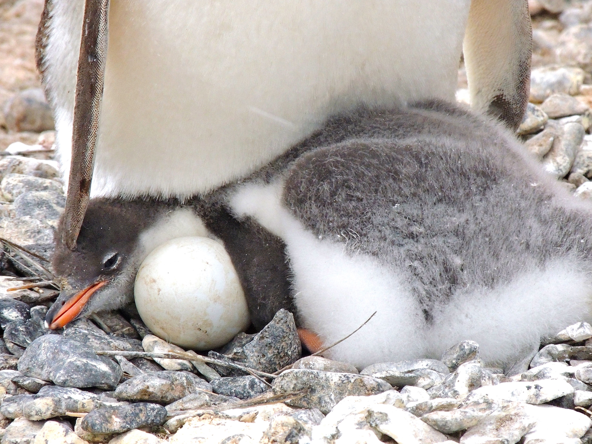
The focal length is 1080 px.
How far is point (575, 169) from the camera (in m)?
0.753
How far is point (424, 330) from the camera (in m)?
0.542
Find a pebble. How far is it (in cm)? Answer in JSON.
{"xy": [325, 388], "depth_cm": 50.2}
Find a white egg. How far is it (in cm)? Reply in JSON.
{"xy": [190, 293], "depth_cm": 57.9}
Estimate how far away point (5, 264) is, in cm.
65.4
